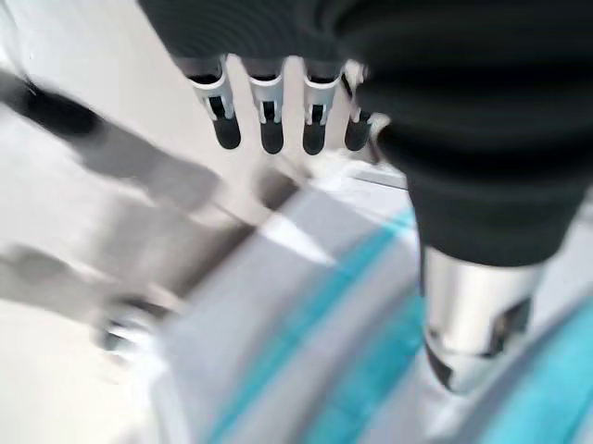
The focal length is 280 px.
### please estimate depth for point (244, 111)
606 millimetres.

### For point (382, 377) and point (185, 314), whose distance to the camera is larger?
Point (185, 314).

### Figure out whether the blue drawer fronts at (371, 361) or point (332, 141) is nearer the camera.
The blue drawer fronts at (371, 361).

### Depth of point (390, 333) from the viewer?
303 millimetres.

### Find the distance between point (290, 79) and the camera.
642 millimetres.

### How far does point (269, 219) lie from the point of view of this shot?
672 millimetres.

